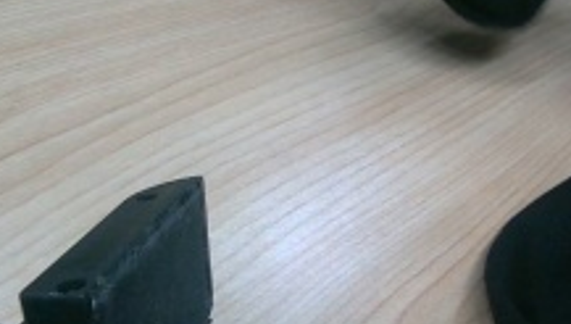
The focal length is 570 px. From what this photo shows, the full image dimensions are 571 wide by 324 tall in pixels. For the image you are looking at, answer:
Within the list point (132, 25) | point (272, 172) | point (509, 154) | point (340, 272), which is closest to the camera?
point (340, 272)

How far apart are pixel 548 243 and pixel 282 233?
0.085 meters

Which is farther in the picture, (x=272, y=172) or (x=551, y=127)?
(x=551, y=127)

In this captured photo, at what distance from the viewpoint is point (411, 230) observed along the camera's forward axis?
0.569 ft

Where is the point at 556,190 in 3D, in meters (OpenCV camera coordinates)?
(0.096, 0.010, 0.191)

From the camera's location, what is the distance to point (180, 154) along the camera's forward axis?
183 millimetres

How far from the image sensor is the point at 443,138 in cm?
20.7

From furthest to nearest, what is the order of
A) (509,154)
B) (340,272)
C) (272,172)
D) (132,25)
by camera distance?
(132,25) > (509,154) > (272,172) > (340,272)

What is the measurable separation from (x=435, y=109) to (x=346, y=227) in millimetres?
74

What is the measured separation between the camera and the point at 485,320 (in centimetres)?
15.4

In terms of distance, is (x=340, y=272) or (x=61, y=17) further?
(x=61, y=17)

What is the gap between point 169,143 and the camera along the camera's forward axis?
18.6cm

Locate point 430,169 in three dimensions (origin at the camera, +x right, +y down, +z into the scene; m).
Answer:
(0.051, 0.003, 0.194)

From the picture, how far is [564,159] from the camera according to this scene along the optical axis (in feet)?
0.687

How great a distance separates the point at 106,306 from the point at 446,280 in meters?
0.117

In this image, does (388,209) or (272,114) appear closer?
(388,209)

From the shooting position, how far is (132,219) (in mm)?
86

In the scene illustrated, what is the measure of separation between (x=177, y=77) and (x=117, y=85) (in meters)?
0.020

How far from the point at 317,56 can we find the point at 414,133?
0.052m

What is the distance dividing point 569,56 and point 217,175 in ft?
0.615

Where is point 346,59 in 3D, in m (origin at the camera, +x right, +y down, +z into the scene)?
(0.025, -0.041, 0.231)

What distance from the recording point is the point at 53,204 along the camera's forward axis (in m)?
0.164

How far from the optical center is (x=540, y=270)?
16.4 cm
